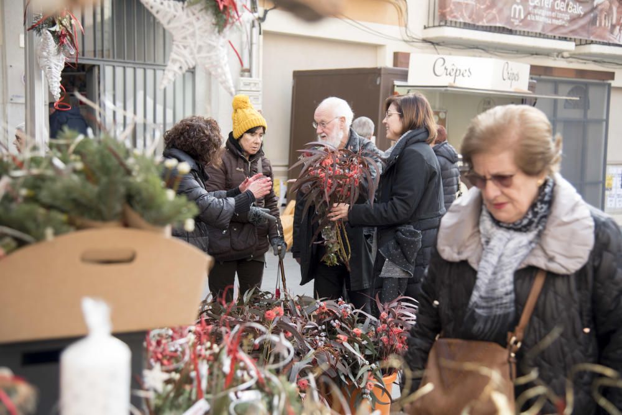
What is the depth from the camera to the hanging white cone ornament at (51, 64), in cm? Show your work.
Edge pixels: (44, 29), (57, 100)
True size parallel to the image plane ~ 31.5 cm
Apparent size = sqrt((57 - 44)**2 + (100 - 29)**2) = 72 px
Focal length ~ 700 px
Distance = focal length * true size / apparent size = 700 * 31.5 / 72 = 306.2 cm
